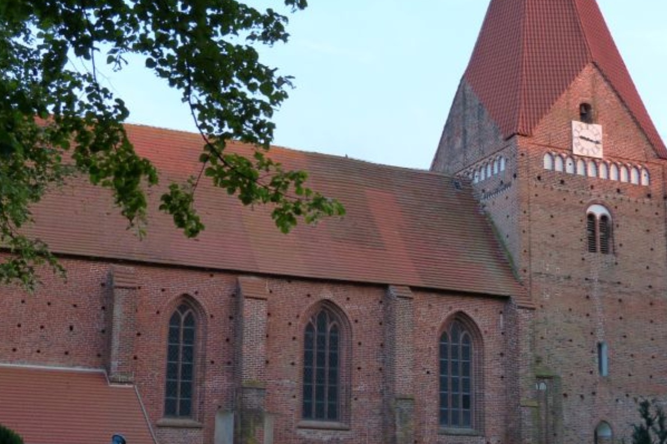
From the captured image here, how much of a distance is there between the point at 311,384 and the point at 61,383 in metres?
6.60

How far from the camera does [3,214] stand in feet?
44.6

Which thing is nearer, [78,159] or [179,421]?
[78,159]

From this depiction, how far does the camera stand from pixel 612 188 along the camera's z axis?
32917 millimetres

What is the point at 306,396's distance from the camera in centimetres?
2824

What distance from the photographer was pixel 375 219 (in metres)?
31.5

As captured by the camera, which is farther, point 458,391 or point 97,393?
point 458,391

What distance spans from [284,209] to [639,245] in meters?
24.5

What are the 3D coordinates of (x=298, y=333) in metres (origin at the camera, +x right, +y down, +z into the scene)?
(-0.91, 2.89, 28.28)

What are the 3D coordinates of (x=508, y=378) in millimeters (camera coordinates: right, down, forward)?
(4833, 4315, 30174)

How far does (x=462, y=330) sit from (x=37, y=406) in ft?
39.5

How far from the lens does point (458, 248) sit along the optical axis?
31628mm

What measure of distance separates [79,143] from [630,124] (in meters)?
25.7

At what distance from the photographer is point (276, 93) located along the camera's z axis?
10408mm

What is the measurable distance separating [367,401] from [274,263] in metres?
4.35

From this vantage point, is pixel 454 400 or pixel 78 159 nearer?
pixel 78 159

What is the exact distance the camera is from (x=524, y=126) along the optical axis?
31859 millimetres

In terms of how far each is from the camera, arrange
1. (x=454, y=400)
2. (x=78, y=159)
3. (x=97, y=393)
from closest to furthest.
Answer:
(x=78, y=159) < (x=97, y=393) < (x=454, y=400)

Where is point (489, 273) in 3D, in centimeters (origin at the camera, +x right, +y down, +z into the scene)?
(441, 146, 3103)

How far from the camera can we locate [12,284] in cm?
2517

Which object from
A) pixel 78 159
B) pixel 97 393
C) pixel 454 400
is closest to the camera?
pixel 78 159

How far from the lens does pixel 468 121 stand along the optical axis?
34.4 meters

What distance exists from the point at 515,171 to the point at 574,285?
3.71 m
